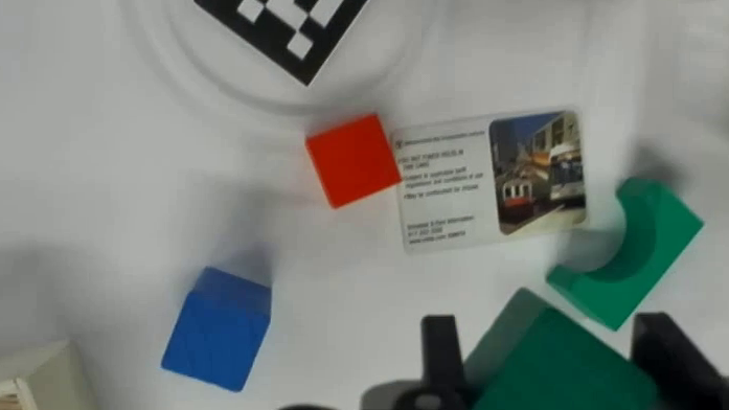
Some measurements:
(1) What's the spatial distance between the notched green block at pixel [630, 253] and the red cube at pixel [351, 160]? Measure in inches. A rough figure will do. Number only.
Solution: 5
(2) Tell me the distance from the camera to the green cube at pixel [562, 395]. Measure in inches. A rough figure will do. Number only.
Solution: 6
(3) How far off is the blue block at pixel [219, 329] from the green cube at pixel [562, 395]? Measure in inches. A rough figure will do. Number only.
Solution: 6
